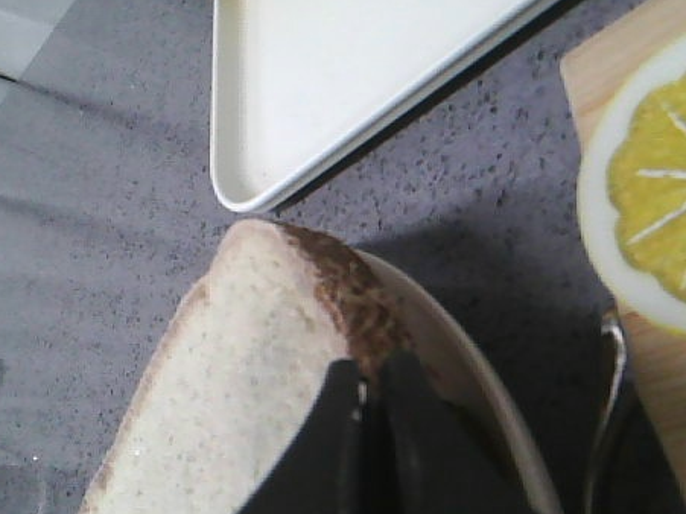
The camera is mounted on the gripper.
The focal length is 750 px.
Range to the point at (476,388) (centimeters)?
about 15.3 cm
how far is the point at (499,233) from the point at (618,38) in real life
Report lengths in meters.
about 0.058 m
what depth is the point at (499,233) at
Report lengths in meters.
about 0.196 m
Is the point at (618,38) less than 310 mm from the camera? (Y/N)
Y
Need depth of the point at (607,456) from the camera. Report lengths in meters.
about 0.149 m
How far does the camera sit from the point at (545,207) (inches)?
about 7.3 in
